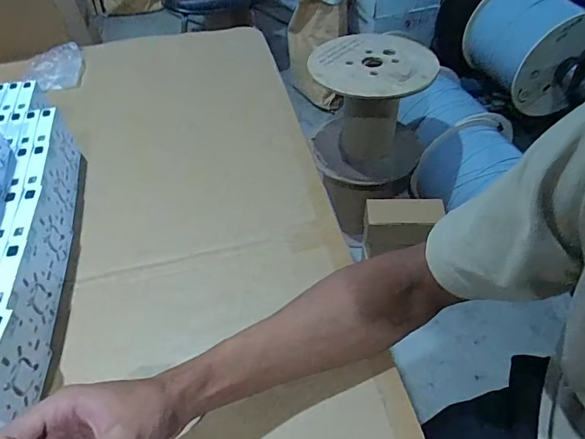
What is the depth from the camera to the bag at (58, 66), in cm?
82.9
